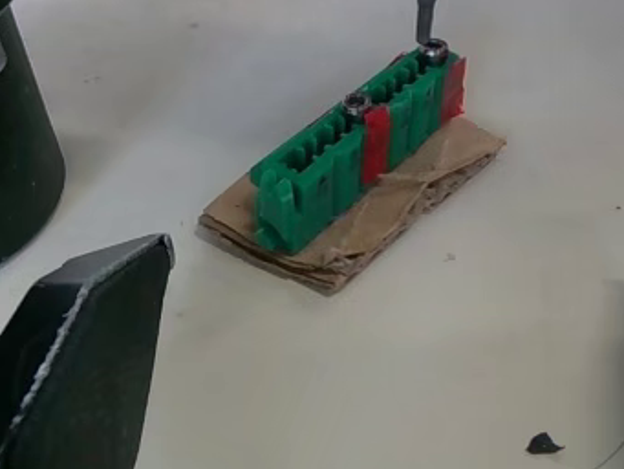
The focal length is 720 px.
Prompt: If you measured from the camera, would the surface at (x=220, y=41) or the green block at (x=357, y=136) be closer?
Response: the green block at (x=357, y=136)

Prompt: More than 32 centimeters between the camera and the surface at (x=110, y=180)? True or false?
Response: false

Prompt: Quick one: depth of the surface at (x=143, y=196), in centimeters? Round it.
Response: 13 centimeters

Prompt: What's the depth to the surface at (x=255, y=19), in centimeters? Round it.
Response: 17 centimeters

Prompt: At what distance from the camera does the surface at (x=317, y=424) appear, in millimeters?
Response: 98 millimeters

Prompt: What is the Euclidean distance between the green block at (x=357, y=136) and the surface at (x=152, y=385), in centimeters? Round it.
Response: 5 centimeters

